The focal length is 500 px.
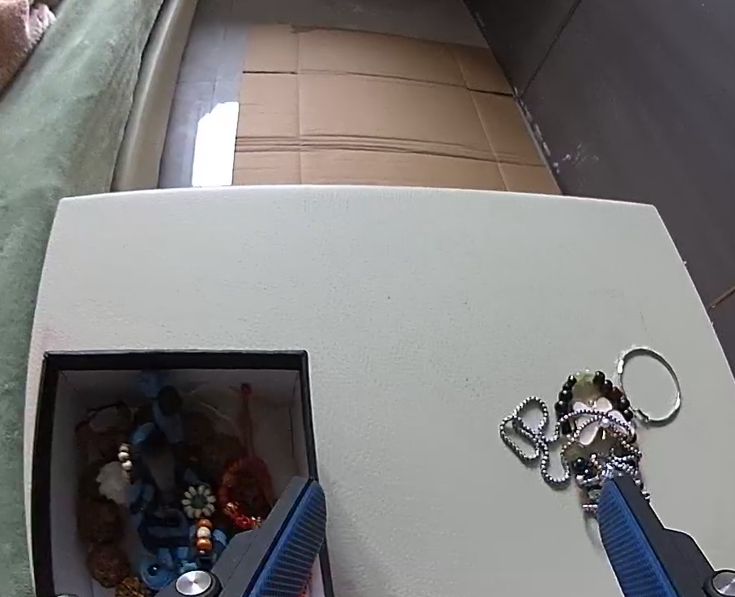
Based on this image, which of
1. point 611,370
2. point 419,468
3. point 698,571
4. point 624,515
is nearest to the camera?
point 698,571

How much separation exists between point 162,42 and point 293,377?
0.68 meters

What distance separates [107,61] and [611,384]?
1.531 ft

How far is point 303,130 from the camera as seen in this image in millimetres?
963

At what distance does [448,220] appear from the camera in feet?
1.00

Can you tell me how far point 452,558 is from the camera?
202mm

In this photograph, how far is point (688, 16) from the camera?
0.63 metres

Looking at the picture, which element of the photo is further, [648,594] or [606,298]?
[606,298]

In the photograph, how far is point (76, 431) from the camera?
0.17 m

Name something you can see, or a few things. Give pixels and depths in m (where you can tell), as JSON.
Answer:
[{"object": "silver hoop", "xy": [650, 386]}, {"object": "open black box", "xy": [172, 487], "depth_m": 0.172}, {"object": "white table", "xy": [375, 293], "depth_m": 0.268}, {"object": "bed", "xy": [10, 155]}]

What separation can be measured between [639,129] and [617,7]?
0.29 m

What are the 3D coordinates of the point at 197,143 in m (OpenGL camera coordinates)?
(-0.335, 0.301, -0.896)

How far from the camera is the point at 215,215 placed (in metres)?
0.27

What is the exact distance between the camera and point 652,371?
0.28 meters

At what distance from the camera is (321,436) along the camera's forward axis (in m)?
0.22

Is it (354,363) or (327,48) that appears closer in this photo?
(354,363)

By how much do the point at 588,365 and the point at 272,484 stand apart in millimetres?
191

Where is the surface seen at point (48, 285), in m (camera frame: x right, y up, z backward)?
(-0.174, 0.012, -0.230)
